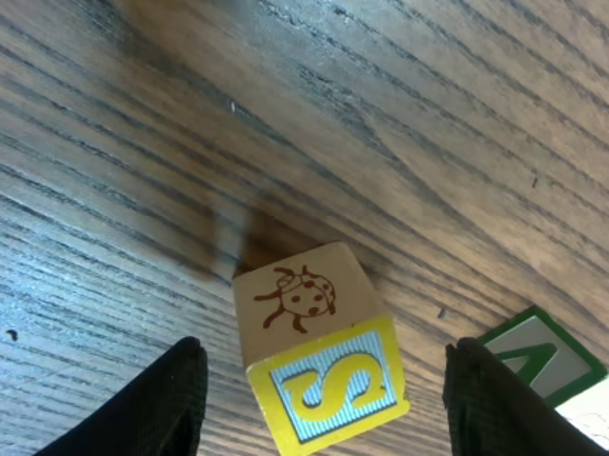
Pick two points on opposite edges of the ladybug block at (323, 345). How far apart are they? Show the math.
Real span ≈ 2.9 cm
Edges: (248, 374), (391, 320)
Span in pixels = √((391 - 248)² + (374 - 320)²) = 153 px
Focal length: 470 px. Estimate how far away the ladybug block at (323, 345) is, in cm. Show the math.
Distance = focal length · real span / span in pixels = 470 · 2.9 / 153 = 8.9 cm
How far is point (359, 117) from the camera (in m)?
0.107
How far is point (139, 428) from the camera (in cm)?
6.3
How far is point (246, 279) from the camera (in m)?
0.111
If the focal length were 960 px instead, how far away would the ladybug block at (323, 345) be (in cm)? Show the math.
Distance = focal length · real span / span in pixels = 960 · 2.9 / 153 = 18.2 cm
